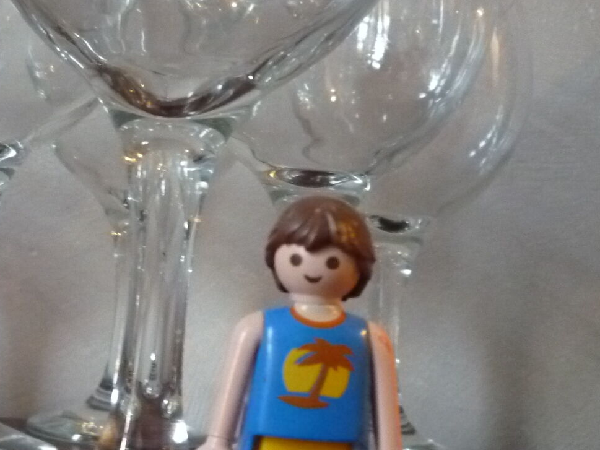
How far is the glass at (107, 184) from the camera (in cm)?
39.7
